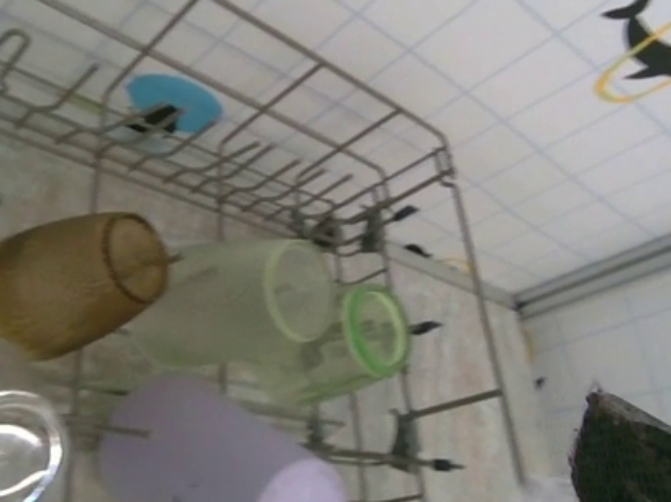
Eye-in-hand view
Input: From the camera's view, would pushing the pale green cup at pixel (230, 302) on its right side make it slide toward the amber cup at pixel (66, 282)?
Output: Yes.
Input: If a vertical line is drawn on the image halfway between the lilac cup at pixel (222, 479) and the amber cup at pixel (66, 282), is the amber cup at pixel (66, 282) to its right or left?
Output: Left.
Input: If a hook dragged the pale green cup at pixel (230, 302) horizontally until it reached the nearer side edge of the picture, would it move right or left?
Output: Left.
